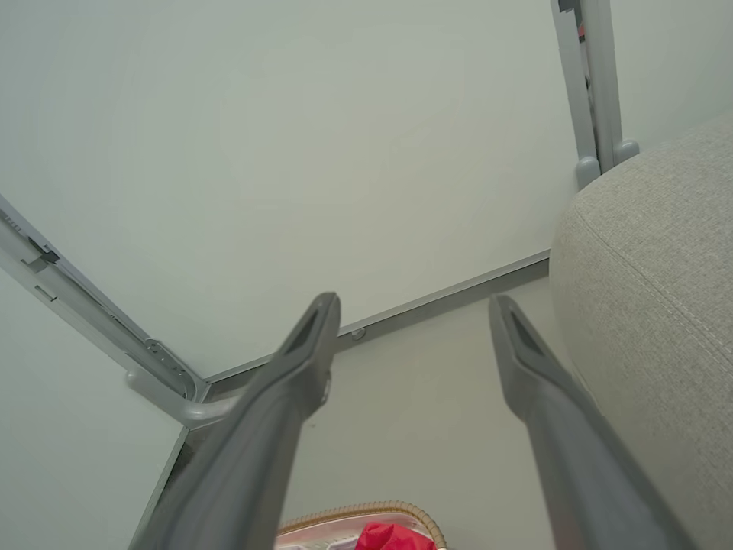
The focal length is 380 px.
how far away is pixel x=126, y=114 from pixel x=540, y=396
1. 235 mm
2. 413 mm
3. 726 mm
3.
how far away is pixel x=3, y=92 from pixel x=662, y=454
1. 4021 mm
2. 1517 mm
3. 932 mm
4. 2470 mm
3.
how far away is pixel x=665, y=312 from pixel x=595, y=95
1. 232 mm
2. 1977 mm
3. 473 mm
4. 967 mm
3.
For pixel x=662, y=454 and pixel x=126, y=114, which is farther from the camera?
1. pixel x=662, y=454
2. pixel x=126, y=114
2.
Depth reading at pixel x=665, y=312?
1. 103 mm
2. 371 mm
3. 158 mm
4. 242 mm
4.
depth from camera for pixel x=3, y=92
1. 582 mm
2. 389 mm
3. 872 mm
1.
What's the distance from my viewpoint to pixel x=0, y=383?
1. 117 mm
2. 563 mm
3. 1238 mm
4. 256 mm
2.
